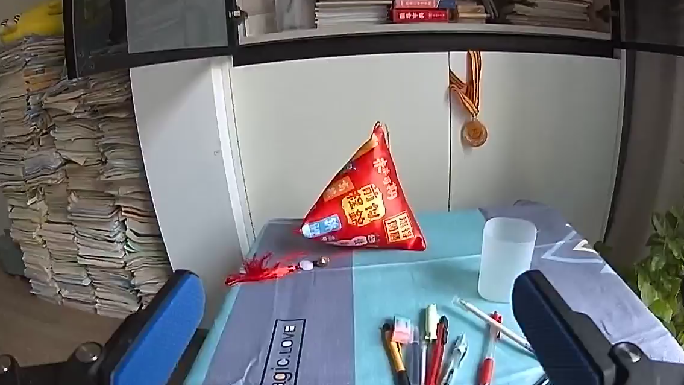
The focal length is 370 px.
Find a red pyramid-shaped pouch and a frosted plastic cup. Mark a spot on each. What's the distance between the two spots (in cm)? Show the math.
Red pyramid-shaped pouch: at (362, 210), depth ≈ 55.6 cm
Frosted plastic cup: at (493, 273), depth ≈ 44.1 cm
Difference in the image plane ≈ 18.2 cm
Depth difference = 55.6 - 44.1 = 11.5 cm
Straight-line distance = sqrt(difference in the image plane^2 + depth difference^2) = sqrt(18.2^2 + 11.5^2) = 21.5 cm
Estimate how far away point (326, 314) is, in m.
0.45
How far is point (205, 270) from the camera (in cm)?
92.5
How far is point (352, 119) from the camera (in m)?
0.87
